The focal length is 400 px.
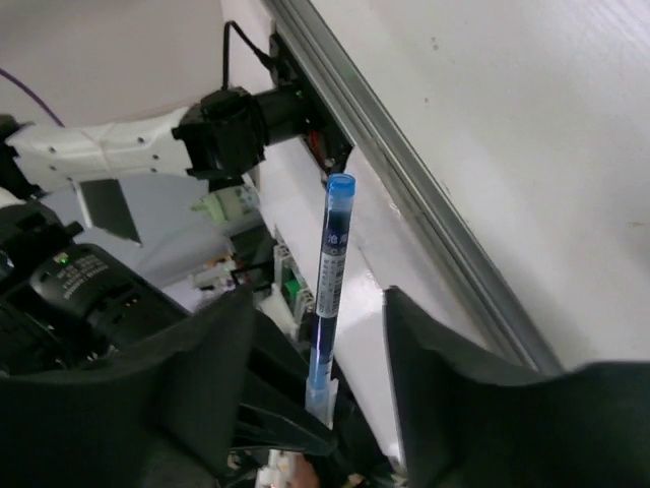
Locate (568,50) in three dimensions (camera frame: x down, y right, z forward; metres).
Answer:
(-0.091, 0.111, 0.188)

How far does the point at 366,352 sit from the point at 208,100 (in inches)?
18.35

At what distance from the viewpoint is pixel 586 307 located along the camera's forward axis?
23.4cm

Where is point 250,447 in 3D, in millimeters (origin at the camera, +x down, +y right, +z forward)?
(106, -43, 203)

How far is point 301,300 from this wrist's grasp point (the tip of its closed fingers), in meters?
0.75

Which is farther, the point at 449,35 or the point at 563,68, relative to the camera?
the point at 449,35

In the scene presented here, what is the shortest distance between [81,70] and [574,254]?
72.3cm

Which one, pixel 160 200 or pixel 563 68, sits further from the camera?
pixel 160 200

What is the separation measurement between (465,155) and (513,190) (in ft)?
0.15

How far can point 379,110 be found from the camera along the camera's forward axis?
1.174ft

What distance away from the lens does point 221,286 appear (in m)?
2.69

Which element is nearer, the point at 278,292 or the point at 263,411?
the point at 263,411

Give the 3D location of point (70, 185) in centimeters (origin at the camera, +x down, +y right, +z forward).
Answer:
(-6.3, -30.1, 45.1)

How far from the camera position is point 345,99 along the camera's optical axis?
0.41 m

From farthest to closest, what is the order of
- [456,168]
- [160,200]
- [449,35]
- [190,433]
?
[160,200]
[456,168]
[449,35]
[190,433]

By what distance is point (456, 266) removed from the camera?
0.34 m

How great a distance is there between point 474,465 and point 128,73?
0.77 m

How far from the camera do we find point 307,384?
0.19m

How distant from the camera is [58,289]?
0.760 feet

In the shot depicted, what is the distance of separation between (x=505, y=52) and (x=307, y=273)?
2.203 ft

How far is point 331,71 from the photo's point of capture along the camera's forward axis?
413 millimetres

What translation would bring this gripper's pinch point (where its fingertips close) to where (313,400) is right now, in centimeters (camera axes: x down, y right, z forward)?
(5.7, -0.4, 4.1)

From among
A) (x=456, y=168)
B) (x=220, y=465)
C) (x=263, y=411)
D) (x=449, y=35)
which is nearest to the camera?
(x=220, y=465)

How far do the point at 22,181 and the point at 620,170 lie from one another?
549mm

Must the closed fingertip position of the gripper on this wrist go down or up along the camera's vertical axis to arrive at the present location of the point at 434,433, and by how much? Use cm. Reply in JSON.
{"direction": "down", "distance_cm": 1.8}

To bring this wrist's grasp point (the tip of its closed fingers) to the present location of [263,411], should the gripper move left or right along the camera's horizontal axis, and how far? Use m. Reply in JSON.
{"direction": "left", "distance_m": 0.027}

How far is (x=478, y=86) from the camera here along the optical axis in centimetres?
24.5
